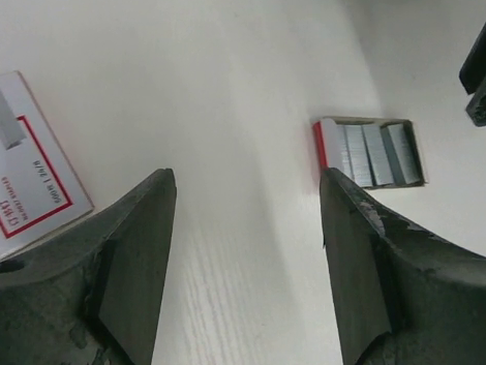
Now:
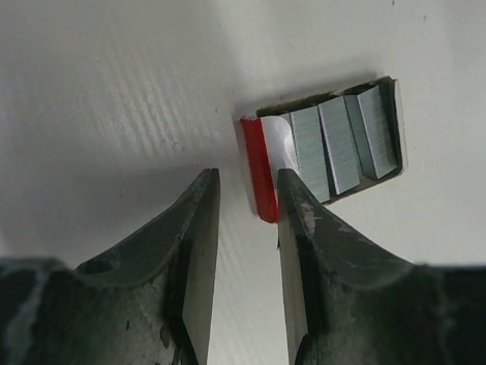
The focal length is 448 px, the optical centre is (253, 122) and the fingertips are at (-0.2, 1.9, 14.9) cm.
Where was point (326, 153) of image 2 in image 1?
[368, 156]
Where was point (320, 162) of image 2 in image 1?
[364, 161]
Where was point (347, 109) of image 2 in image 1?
[381, 132]
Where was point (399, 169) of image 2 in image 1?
[422, 181]
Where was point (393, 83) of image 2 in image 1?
[412, 125]
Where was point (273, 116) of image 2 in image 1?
[334, 122]
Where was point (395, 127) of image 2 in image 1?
[416, 153]
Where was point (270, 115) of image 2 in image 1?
[333, 120]
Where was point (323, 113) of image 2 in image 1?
[365, 130]
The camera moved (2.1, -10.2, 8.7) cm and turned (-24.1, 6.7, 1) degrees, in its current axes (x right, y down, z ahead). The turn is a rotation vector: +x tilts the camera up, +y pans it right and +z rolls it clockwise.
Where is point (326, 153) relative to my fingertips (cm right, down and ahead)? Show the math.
In image 1: (368, 156)
Lens distortion: small
With the camera's turn undone = (368, 156) rotated by (24.1, -6.7, -1) degrees = (317, -39)
Parallax in y = -39 - 153 = -192 px
Pixels from centre = -39 - 122 = -161 px
Depth = (focal length × move down - pixels from centre × move ahead) / parallax = (448 × (-10.2) - (-161) × 8.7) / (-192) = (-4569.6 - (-1400.7)) / (-192) = -3168.9 / (-192) = 16.5 cm
Right of the camera = (x - centre x) × depth / focal length = (326 - 253) × 16.5 / 448 = 2.7 cm
Down from the camera = (y - centre y) × depth / focal length = (153 - 122) × 16.5 / 448 = 1.1 cm
From the fingertips = (right, down, depth) - fingertips = (2.7, 1.1, 16.5) - (-0.2, 1.9, 14.9) = (2.9, -0.8, 1.6) cm
If I closed now, would that point be between the fingertips? no
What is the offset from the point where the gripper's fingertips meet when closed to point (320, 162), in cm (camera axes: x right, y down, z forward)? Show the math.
In image 1: (364, 161)
Lens distortion: small
With the camera's turn undone = (364, 161) rotated by (24.1, -6.7, -1) degrees = (312, -34)
Parallax in y = -34 - 162 = -196 px
Pixels from centre = -34 - 122 = -156 px
Depth = (focal length × move down - pixels from centre × move ahead) / parallax = (448 × (-10.2) - (-156) × 8.7) / (-196) = (-4569.6 - (-1357.2)) / (-196) = -3212.4 / (-196) = 16.4 cm
Right of the camera = (x - centre x) × depth / focal length = (320 - 253) × 16.4 / 448 = 2.5 cm
Down from the camera = (y - centre y) × depth / focal length = (162 - 122) × 16.4 / 448 = 1.5 cm
From the fingertips = (right, down, depth) - fingertips = (2.5, 1.5, 16.4) - (-0.2, 1.9, 14.9) = (2.7, -0.4, 1.5) cm
If I closed now, would that point be between the fingertips? maybe
